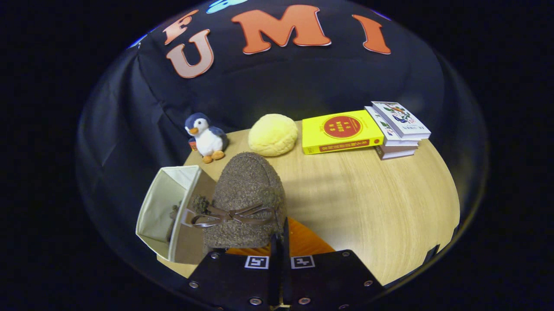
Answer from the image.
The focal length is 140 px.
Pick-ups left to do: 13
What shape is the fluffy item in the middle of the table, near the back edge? It is rounded, like a slightly flattened ball.
Which of the pale wood-grain desk at pixel (x=368, y=194) and pixel (x=341, y=161) is the camera farther from? pixel (x=341, y=161)
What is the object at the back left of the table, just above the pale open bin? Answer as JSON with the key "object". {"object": "penguin plush toy"}
How far away from the viewer does the glossy yellow book at pixel (x=339, y=130) sit? 421 mm
What distance separates pixel (x=255, y=138) from the camera? 419 mm
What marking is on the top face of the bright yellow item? A red circle with yellow markings
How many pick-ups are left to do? There are 13 pick-ups left to do.
Let me know the depth of the storage box at pixel (x=166, y=211). 298 mm
